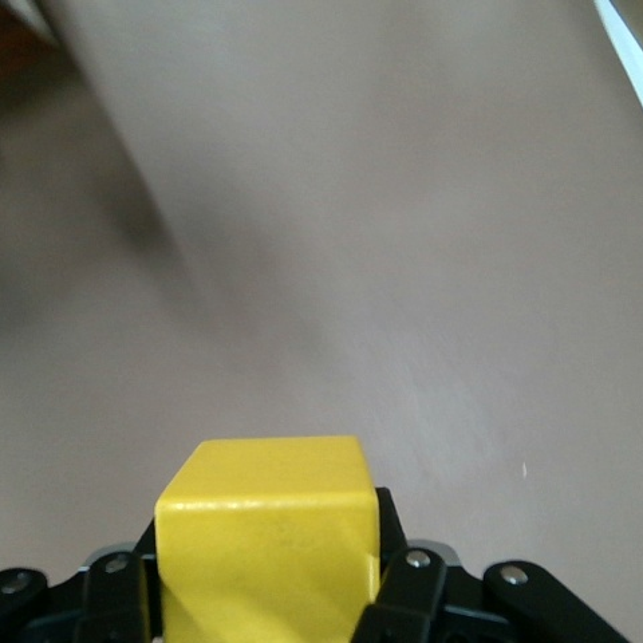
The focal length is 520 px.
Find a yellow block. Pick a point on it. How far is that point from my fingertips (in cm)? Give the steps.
Where the fingertips would meet: pixel (279, 512), depth: about 16.4 cm
Yellow block: pixel (267, 523), depth: about 11.8 cm
Forward = object depth - fingertip depth = 11.8 - 16.4 = -4.6 cm
Right of the fingertips: about 0.0 cm
Down from the fingertips: about -1.4 cm
Total distance = sqrt(forward^2 + right^2 + down^2) = sqrt((-4.6)^2 + 0.0^2 + (-1.4)^2) = 4.8 cm
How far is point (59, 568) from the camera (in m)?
0.41
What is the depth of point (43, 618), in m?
0.10
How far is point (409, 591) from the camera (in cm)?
10.2
